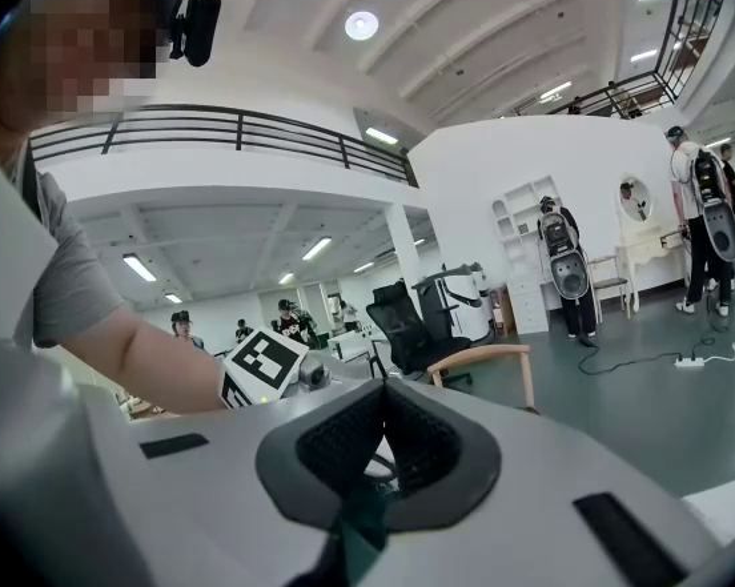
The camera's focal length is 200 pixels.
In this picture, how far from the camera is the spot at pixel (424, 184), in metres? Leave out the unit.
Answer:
3.347
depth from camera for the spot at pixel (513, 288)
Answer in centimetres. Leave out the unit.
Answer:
212.2
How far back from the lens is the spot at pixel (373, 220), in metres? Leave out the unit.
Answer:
3.919
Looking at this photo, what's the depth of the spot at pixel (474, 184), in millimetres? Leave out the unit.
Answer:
2615
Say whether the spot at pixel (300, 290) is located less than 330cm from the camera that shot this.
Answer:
No
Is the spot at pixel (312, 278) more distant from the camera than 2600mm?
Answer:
Yes
